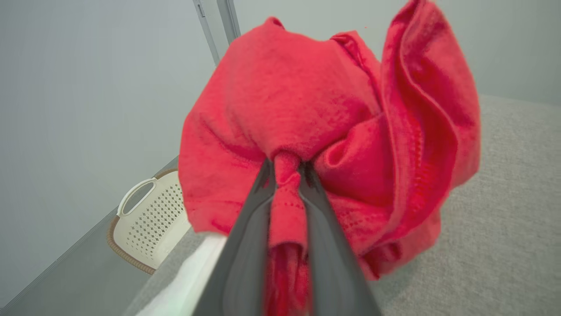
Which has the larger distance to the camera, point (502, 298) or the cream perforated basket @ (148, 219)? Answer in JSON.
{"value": "cream perforated basket @ (148, 219)"}
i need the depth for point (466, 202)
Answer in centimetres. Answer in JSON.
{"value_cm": 17}
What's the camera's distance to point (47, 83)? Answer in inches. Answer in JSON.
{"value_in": 16}
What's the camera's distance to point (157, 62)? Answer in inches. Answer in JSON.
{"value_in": 23}
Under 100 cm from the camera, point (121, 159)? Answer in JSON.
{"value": true}
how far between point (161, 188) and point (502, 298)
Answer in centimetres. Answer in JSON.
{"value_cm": 64}
